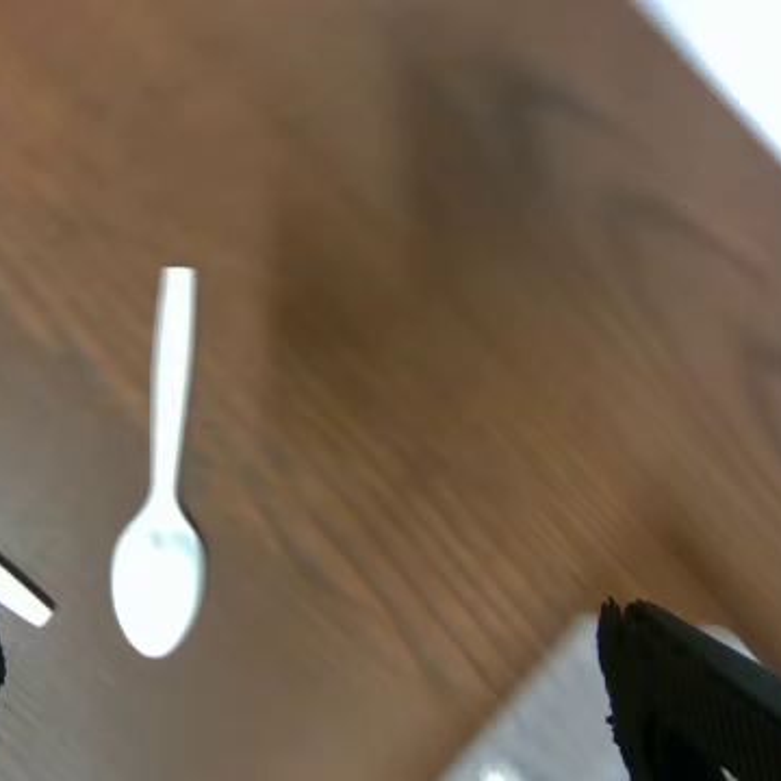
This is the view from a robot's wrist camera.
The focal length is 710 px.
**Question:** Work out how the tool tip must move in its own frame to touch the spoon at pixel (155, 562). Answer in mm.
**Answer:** The gripper should go 59 millimeters to the left, 127 millimeters down and 169 millimeters forward.

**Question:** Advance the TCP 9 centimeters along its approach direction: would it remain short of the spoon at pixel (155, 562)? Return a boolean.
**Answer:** True

